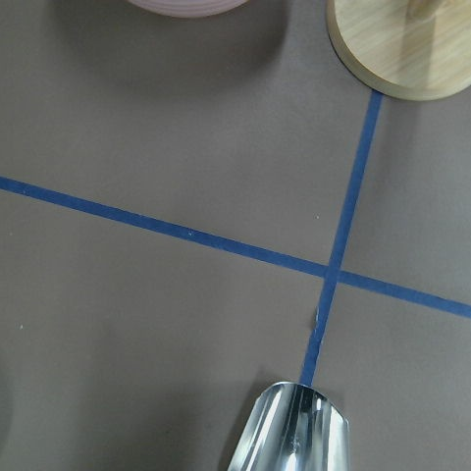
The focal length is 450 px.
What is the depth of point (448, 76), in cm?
36.4
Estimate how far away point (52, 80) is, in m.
0.38
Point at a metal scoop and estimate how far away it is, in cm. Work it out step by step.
Position in the image: (294, 432)
Edge pixels: (245, 426), (347, 426)
Size in pixels = 347 - 245 = 102 px
True size ≈ 7.3 cm
Distance from the camera = focal length * true size / size in pixels = 450 * 7.3 / 102 = 32.2 cm
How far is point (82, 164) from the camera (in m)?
0.37
